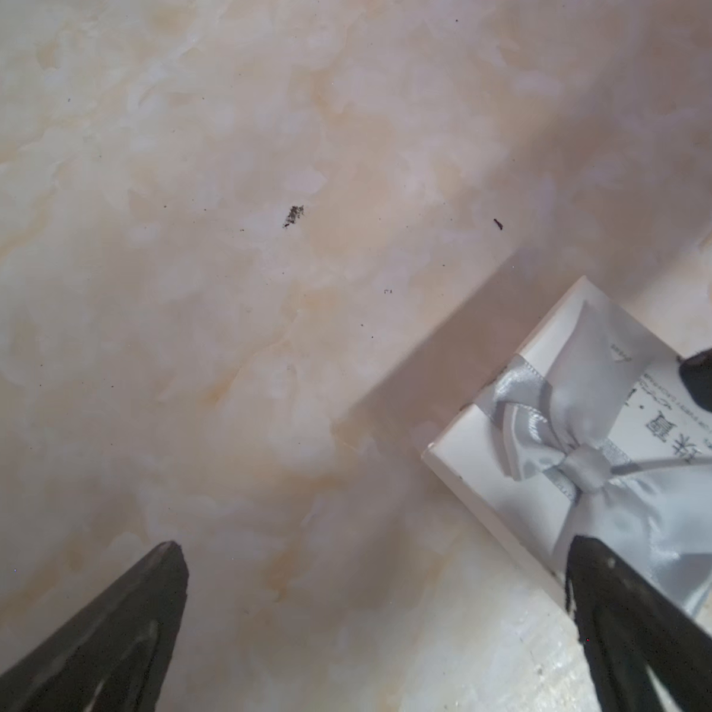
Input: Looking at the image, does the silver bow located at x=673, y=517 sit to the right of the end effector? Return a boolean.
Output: true
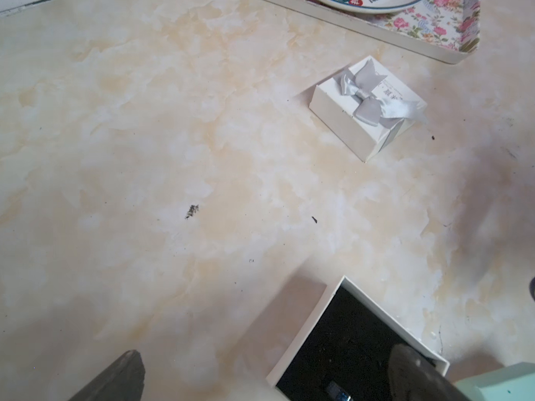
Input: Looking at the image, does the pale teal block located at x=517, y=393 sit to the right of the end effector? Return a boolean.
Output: true
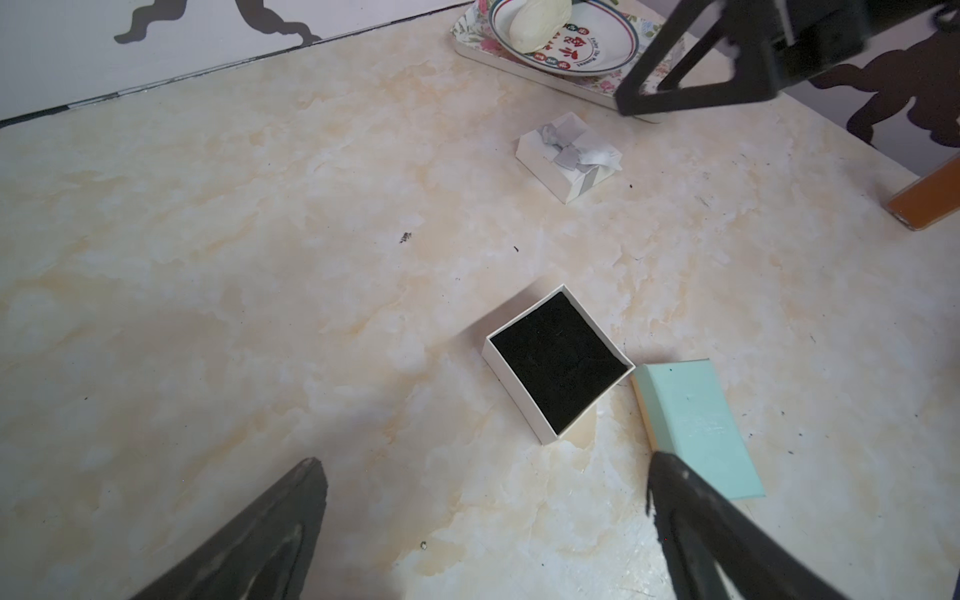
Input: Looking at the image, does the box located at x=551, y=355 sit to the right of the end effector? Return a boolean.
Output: true
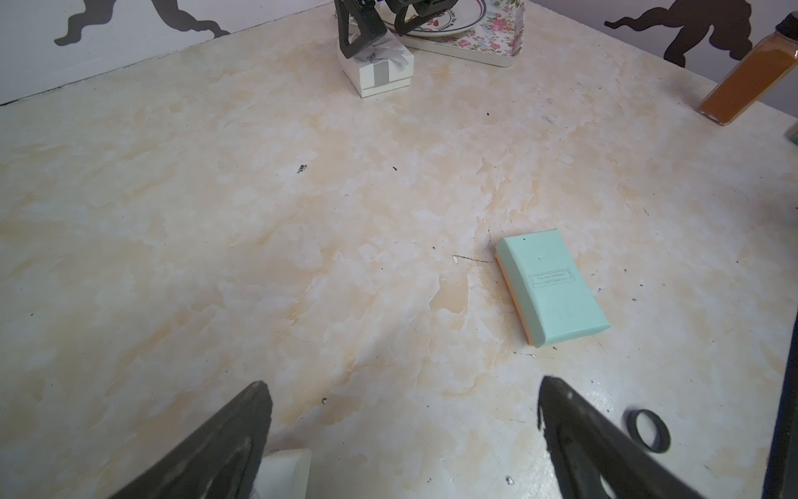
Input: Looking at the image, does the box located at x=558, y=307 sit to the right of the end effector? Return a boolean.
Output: true
